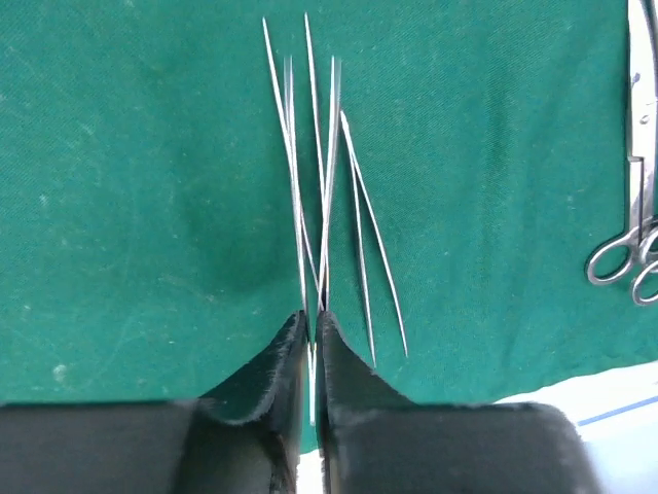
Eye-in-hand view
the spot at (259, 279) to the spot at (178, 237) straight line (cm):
3.6
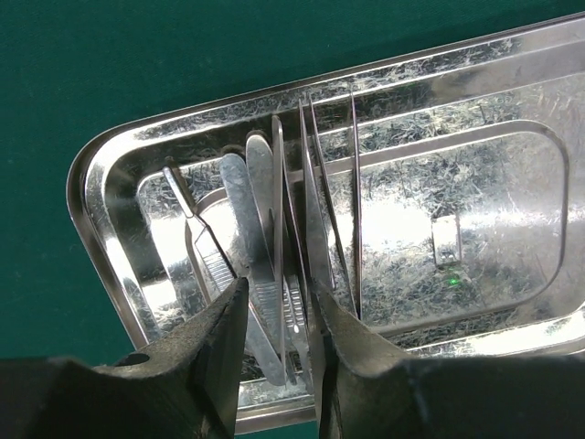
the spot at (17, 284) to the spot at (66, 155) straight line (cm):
7.1
